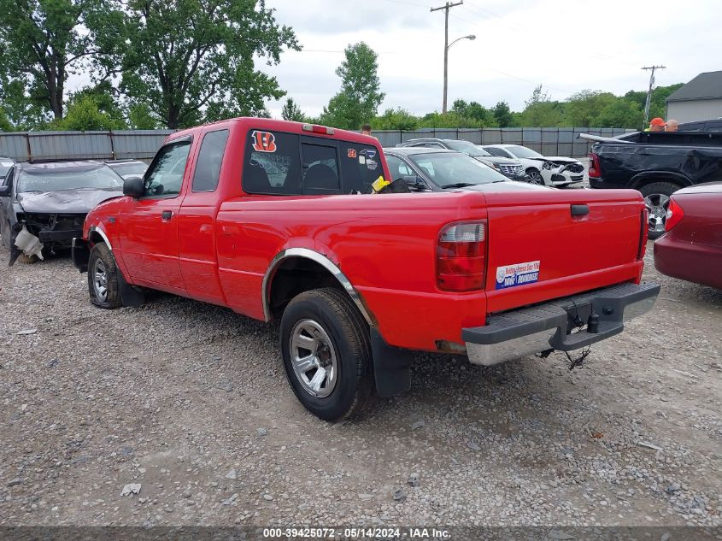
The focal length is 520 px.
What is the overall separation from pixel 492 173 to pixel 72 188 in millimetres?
7064

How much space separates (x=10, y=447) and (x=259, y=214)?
2.00m

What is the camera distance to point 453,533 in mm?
2287

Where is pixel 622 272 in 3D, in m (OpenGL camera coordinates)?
(1.62, -0.01, -3.20)

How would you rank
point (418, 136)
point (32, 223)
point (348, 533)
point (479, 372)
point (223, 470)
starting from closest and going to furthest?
point (348, 533), point (223, 470), point (479, 372), point (32, 223), point (418, 136)

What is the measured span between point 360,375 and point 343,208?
0.93 metres

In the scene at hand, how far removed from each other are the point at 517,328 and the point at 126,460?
88.0 inches

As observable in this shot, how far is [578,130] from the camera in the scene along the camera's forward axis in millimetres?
37000

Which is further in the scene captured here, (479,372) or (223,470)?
(479,372)

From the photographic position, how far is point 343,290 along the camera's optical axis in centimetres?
316

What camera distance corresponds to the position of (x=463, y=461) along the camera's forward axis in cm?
280

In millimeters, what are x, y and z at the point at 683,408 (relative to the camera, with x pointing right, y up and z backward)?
(2067, -880, -3301)

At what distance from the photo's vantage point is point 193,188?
416 centimetres

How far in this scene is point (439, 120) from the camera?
39.4 m

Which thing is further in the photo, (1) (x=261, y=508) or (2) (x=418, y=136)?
(2) (x=418, y=136)

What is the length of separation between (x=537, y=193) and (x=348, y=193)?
2.13 metres

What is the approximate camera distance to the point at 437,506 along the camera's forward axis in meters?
2.46

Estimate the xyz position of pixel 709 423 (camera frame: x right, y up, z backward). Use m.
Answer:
(2.11, -0.92, -3.12)

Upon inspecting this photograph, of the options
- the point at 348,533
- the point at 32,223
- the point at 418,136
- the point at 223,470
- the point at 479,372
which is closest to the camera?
the point at 348,533

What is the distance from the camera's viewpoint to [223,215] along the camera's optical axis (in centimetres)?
372

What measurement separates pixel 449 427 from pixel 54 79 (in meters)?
41.5

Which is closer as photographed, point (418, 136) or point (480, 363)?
point (480, 363)

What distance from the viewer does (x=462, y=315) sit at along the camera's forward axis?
2.43 m
